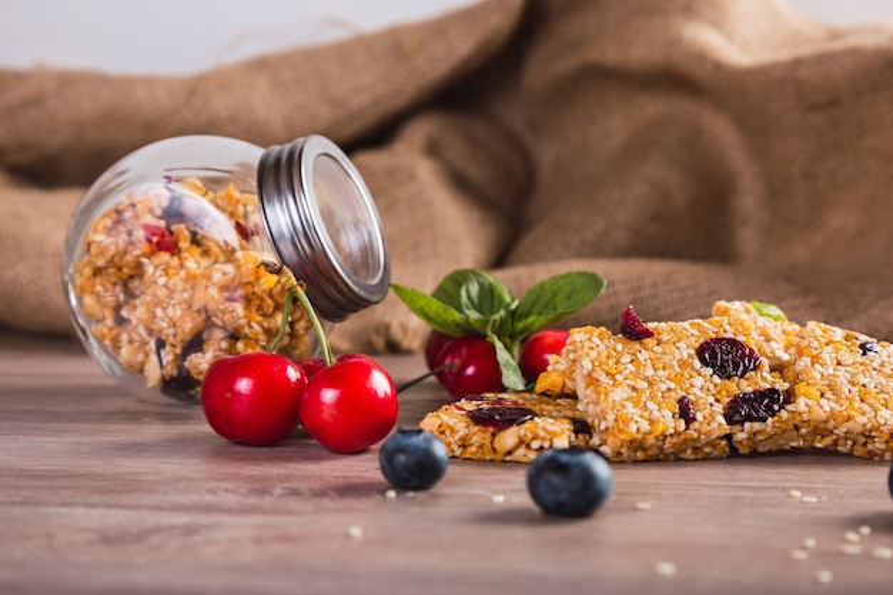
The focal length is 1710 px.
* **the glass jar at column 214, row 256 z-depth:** 43.9 cm.
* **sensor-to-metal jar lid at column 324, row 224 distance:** 45.7 cm.
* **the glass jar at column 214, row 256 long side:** 8.4 cm.
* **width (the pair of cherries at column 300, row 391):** 4.7 cm.
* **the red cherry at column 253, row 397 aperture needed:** 2.4 cm.
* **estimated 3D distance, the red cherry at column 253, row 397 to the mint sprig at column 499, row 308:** 9.5 cm.
